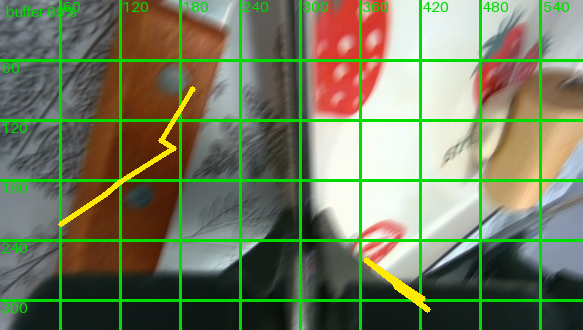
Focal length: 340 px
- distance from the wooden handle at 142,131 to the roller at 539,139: 213 mm
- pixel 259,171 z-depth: 127 mm
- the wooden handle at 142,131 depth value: 80 mm
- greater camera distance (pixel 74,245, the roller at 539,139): The roller at 539,139
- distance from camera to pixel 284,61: 110 mm
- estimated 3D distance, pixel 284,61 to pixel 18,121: 71 mm
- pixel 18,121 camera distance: 77 mm
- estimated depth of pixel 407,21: 130 mm
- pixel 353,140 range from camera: 146 mm
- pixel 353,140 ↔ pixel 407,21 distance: 51 mm
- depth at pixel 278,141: 125 mm
